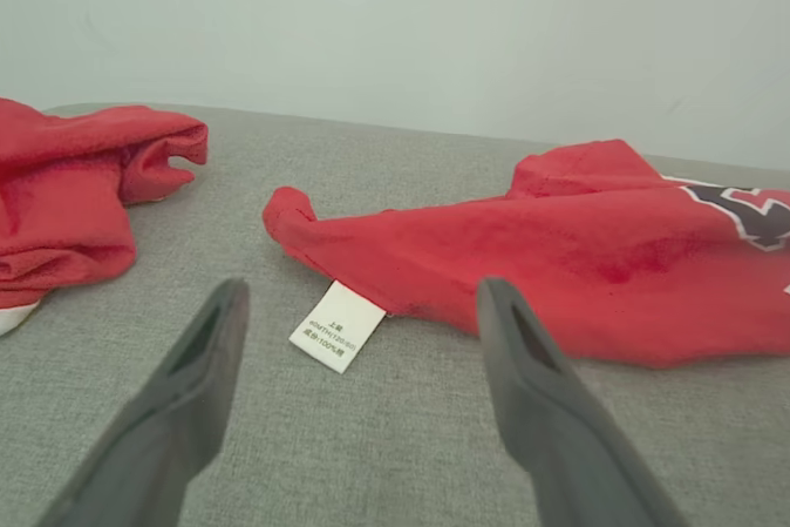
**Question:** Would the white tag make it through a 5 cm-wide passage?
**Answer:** yes

